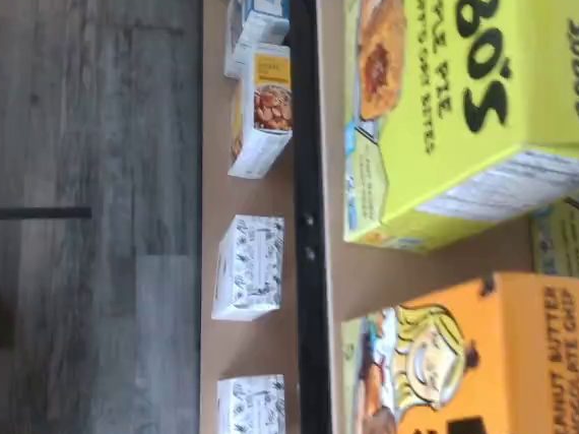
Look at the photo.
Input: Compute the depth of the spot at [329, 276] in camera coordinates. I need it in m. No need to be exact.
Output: I'd say 0.32 meters.
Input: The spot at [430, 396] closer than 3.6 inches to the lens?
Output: no
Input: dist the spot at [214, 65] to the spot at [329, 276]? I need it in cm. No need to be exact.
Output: That's roughly 82 centimeters.
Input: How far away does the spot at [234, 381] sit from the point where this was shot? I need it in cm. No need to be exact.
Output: The depth is 75 centimeters.
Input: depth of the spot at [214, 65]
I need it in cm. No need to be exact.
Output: Approximately 107 centimeters.
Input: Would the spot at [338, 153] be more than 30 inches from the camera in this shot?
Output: no
